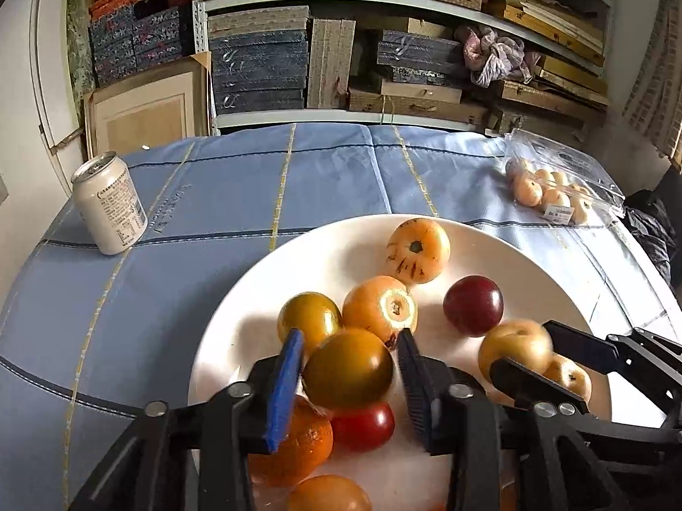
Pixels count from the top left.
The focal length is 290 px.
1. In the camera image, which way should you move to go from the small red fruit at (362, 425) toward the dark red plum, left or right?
right
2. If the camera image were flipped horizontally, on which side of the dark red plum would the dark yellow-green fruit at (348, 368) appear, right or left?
right
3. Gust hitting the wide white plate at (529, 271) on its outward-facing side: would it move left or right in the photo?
left
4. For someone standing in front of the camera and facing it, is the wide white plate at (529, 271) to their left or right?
left
